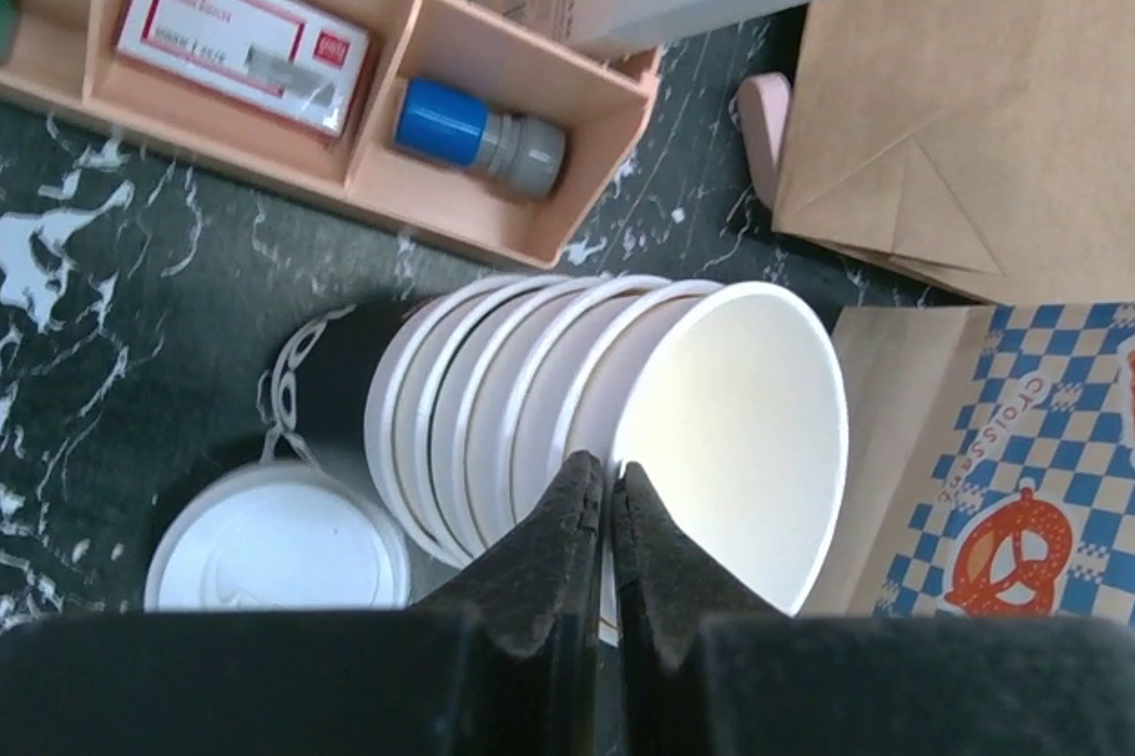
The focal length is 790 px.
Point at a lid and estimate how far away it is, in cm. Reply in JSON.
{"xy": [443, 116], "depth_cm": 29.7}
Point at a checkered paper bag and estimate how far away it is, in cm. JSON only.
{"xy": [1126, 461], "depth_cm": 25.4}
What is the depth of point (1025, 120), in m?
0.378
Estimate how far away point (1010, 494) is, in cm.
29.1
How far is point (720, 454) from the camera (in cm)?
20.8
